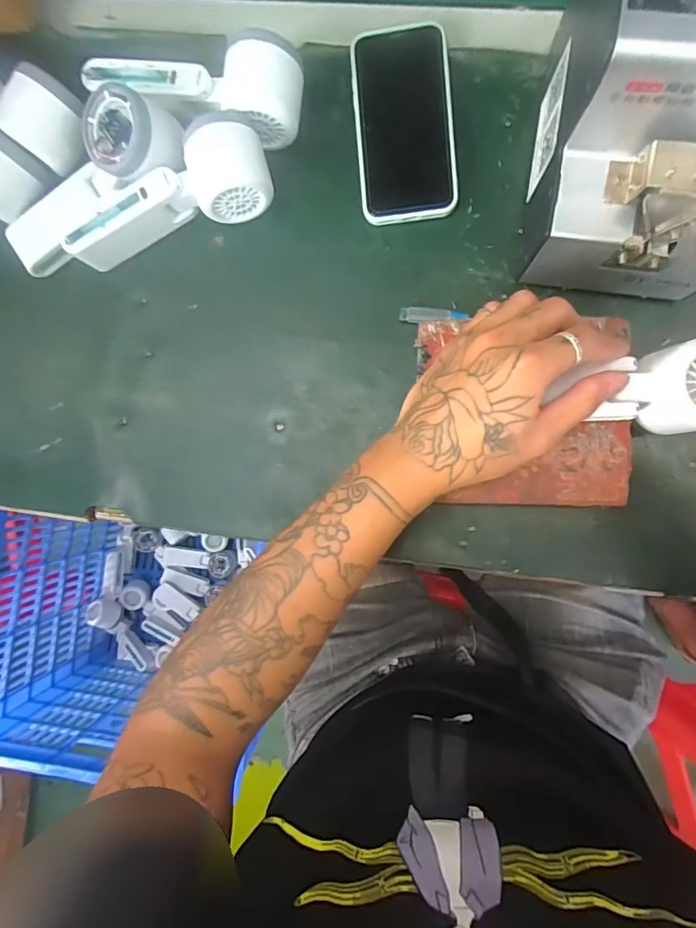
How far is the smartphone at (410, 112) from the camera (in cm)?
37.2
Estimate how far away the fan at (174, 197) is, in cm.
37.6
